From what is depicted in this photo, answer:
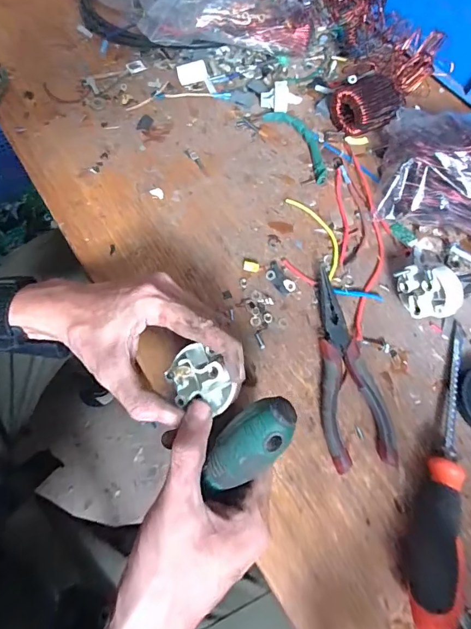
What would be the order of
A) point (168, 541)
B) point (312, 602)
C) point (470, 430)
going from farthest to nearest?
point (470, 430)
point (312, 602)
point (168, 541)

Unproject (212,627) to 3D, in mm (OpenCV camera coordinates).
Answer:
(-22, 262, 444)

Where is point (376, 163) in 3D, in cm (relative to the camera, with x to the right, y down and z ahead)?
(16.1, -17.5, 41.2)

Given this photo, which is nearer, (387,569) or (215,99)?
(387,569)

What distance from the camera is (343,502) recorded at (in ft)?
1.138

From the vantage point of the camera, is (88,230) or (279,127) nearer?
(88,230)

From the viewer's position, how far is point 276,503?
34.0 centimetres

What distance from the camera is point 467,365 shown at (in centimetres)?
37.3

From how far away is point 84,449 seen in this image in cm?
97.9

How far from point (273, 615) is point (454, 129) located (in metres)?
0.496

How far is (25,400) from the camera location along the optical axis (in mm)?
520

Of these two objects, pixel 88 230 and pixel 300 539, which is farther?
pixel 88 230

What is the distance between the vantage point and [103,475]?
3.210 feet

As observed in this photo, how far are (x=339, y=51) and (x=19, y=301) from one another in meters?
0.472

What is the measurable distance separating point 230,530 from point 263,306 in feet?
0.543

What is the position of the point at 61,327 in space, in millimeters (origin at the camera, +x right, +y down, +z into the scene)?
(-133, 3, 309)

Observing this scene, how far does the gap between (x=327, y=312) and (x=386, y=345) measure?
6.0 cm

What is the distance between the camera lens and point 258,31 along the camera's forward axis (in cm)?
39.5

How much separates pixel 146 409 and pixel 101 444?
778 millimetres

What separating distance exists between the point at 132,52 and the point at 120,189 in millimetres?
202

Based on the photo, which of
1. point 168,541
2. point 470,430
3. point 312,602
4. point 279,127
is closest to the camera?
point 168,541

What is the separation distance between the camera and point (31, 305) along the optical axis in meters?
0.309

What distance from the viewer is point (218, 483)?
290mm
